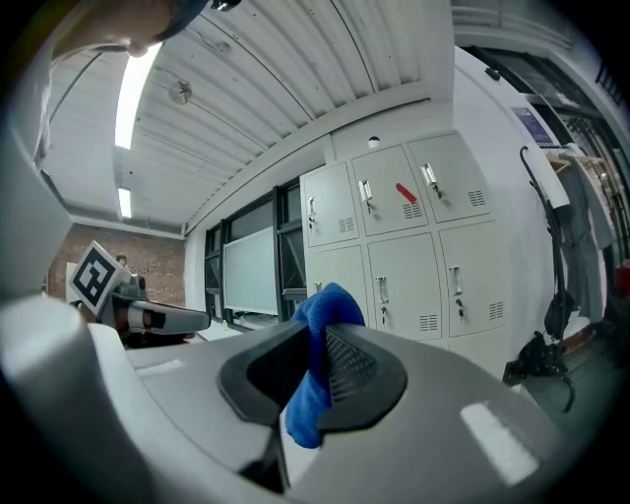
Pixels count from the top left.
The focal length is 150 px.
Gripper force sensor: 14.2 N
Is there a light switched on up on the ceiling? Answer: Yes, the ceiling lights are on.
Estimate how far from the lens pixel (427, 164) is. In meters, please. Return JSON. Answer: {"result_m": 0.51}
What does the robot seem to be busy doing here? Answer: Holding a blue cloth near some lockers
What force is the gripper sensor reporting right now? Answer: The gripper force sensor reads 14.2 N.
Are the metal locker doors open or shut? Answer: Shut
